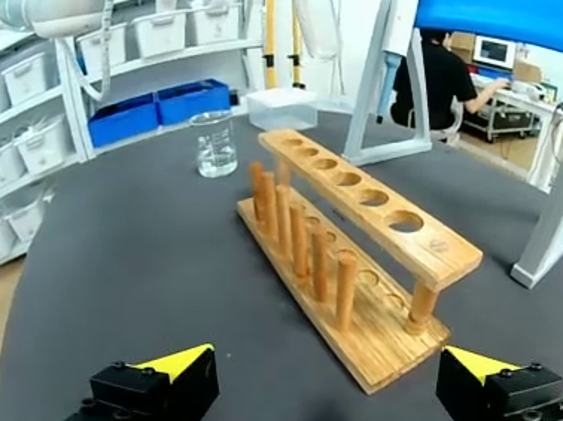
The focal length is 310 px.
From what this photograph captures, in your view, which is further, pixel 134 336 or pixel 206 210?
pixel 206 210

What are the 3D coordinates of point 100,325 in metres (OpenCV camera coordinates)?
(-0.159, 0.091, 0.224)

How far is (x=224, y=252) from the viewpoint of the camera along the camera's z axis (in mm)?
294

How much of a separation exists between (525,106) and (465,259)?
5.904 feet

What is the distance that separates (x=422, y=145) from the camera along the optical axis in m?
0.467

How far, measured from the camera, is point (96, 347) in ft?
0.669

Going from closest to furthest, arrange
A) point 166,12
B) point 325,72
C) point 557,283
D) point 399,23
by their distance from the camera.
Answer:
1. point 557,283
2. point 399,23
3. point 166,12
4. point 325,72

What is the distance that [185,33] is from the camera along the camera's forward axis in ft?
5.097

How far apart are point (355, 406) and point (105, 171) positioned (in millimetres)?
576

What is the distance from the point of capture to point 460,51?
2541 mm

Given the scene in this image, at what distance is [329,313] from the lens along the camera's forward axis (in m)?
0.201

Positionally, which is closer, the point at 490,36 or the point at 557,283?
the point at 557,283

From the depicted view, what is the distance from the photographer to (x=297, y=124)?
0.592 m

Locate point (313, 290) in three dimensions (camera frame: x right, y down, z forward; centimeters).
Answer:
(2.2, 5.8, 22.1)

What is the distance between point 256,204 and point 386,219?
0.151 metres

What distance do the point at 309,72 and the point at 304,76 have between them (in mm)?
53

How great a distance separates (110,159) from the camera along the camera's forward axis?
0.593 meters
